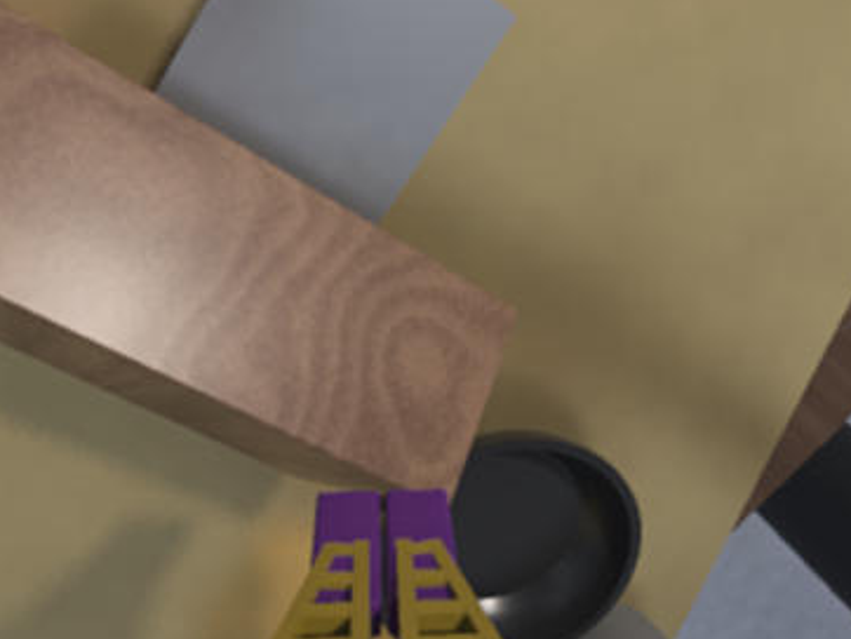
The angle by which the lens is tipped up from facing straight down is 27°.
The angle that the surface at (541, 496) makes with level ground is 0°.
